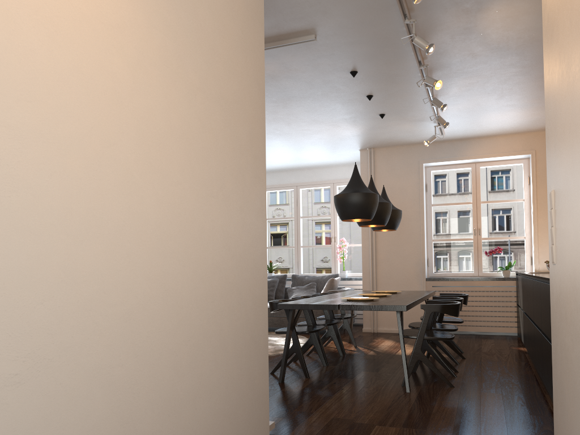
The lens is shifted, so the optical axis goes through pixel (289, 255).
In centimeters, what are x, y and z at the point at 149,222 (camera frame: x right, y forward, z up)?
(-49, 173, 11)

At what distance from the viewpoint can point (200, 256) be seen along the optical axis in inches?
80.5

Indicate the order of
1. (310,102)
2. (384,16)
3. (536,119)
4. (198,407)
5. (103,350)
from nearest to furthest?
(103,350)
(198,407)
(384,16)
(310,102)
(536,119)

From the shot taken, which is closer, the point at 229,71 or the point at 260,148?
the point at 229,71

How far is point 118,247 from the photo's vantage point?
159cm

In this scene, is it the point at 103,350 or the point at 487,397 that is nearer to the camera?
the point at 103,350

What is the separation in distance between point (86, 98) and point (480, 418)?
2.92 meters

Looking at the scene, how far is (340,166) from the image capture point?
8.79 metres

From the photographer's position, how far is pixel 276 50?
415 cm

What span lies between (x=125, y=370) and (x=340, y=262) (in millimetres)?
7112

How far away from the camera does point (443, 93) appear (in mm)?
5251

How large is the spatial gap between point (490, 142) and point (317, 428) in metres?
5.45

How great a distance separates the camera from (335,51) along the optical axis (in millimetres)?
4199

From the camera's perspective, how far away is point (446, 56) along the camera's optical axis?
4.33 metres

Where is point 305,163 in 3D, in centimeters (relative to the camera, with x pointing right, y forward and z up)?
(26, 863, 158)

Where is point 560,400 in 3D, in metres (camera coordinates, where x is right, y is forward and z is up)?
(1.05, 1.95, -0.57)

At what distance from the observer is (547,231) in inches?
265

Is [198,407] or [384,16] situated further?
[384,16]

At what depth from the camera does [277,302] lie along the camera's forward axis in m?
4.64

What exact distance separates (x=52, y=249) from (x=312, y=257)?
64132 millimetres

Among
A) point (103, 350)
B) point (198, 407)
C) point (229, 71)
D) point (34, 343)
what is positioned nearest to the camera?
point (34, 343)

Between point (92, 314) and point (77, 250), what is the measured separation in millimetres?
197

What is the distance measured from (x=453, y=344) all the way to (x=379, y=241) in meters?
2.28
